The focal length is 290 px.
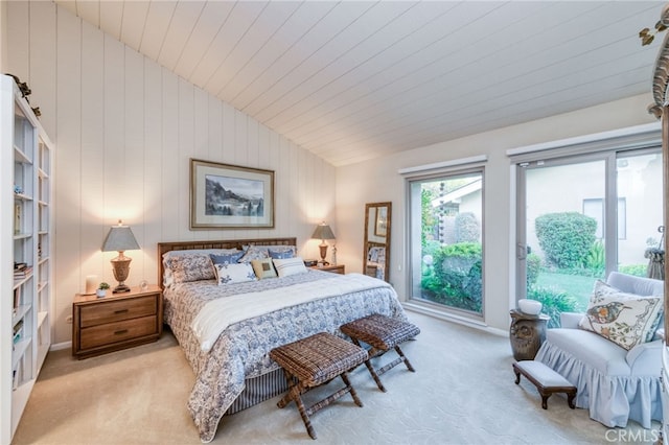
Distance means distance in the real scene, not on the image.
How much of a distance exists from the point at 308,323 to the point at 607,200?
3.11m

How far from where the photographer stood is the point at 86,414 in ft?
6.73

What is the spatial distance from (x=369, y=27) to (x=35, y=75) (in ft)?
11.1

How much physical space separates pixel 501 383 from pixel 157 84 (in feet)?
16.2

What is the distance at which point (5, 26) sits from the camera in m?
2.77

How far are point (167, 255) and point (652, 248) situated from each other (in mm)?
5010

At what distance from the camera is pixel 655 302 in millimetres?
2059

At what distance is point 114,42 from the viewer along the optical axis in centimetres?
338

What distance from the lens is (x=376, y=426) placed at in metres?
1.95

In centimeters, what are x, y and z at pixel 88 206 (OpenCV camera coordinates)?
(-275, -18, 324)

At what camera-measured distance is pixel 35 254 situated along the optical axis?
2.26m

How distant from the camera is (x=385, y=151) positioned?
4.66 m

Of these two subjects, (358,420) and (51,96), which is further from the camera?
(51,96)

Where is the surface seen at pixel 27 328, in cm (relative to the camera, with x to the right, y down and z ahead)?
(-235, 81, 221)

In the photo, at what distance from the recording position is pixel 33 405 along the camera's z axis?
212 cm

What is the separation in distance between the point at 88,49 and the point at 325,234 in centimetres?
386

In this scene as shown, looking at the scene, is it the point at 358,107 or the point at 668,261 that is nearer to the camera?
the point at 668,261

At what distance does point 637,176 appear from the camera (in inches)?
107

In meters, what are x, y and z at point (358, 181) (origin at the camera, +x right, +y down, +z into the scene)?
(0.43, -0.75, 5.24)

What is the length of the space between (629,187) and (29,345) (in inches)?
211

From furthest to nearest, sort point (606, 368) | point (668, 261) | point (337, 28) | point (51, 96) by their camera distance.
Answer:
point (51, 96) > point (337, 28) > point (606, 368) > point (668, 261)

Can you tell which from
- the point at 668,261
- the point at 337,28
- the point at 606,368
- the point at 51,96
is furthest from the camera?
the point at 51,96

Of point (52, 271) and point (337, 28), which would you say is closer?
point (337, 28)
